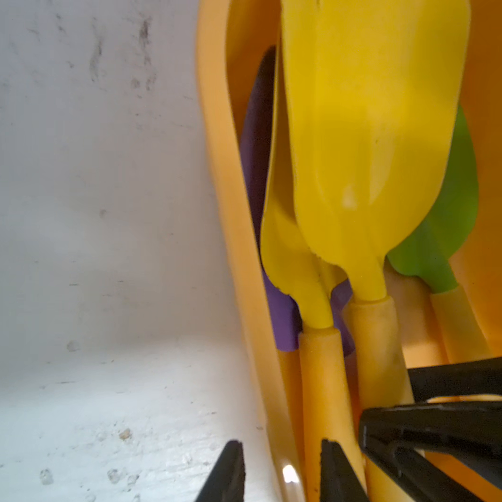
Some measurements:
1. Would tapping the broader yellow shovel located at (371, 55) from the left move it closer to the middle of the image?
No.
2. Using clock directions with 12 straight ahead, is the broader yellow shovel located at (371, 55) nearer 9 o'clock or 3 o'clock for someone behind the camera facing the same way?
3 o'clock.
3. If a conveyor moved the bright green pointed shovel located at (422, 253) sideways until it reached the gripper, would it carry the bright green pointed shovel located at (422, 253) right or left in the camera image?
Left.
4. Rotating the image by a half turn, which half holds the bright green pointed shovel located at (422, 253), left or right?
Left.
